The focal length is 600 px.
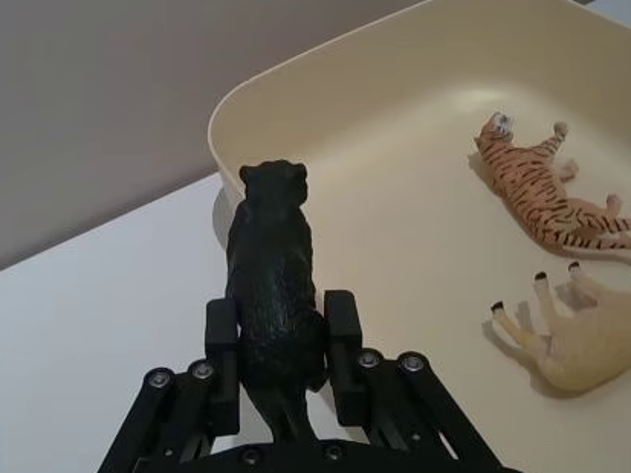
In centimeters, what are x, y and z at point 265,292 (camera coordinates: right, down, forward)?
(-1.4, 1.5, 16.9)

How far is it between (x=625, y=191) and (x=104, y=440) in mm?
329

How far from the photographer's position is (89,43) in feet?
0.913

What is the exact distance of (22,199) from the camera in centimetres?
31.4

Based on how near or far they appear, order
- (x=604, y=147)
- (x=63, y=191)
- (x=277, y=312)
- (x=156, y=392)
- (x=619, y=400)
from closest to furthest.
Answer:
(x=156, y=392)
(x=277, y=312)
(x=619, y=400)
(x=63, y=191)
(x=604, y=147)

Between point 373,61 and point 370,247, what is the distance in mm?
107

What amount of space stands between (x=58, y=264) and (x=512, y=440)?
0.249m

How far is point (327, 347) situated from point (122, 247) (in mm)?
212

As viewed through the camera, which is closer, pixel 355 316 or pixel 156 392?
pixel 156 392

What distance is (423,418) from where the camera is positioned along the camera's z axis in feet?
0.481

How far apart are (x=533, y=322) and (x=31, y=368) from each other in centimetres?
25.5

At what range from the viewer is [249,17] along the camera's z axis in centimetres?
32.4

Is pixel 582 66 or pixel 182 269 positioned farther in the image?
pixel 582 66

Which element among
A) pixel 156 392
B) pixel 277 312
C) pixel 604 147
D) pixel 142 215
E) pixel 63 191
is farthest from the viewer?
pixel 604 147

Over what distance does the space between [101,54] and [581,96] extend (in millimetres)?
301

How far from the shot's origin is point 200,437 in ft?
0.474

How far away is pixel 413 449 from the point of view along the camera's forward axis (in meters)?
0.138

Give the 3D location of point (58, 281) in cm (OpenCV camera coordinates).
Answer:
(-14.3, 2.5, 32.3)

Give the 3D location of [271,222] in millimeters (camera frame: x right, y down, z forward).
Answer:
(-14, -4, 182)

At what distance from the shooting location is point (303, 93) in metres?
0.331

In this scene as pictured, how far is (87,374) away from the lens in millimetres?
291

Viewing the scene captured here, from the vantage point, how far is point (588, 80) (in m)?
0.394

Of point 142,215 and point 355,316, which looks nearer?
point 355,316
